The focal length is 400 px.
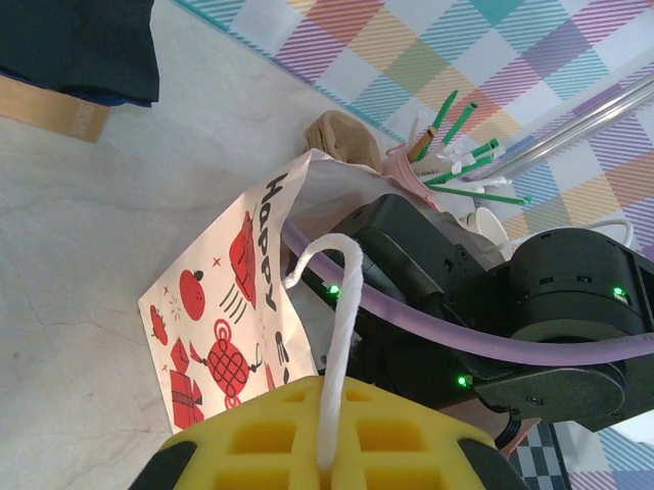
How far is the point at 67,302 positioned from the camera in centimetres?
33.1

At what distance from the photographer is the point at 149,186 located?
16.69 inches

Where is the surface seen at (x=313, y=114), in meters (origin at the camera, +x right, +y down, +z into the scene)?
(-0.014, -0.222, 0.675)

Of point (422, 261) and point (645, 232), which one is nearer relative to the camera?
point (422, 261)

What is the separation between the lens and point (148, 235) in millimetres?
401

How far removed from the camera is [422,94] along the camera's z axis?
0.78 meters

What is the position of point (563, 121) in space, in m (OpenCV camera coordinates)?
(0.525, -0.270, 0.861)

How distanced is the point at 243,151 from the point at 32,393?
355 mm

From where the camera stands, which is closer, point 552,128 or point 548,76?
point 548,76

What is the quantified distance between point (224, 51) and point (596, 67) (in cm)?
68.2

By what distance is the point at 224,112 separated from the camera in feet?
1.78

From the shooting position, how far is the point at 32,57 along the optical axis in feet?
1.14

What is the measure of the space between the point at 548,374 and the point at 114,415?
315 millimetres

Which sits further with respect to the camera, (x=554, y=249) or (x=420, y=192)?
(x=420, y=192)

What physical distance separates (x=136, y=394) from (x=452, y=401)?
0.26 meters

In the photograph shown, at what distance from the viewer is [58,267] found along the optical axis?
0.34 metres

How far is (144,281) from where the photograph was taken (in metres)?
0.38
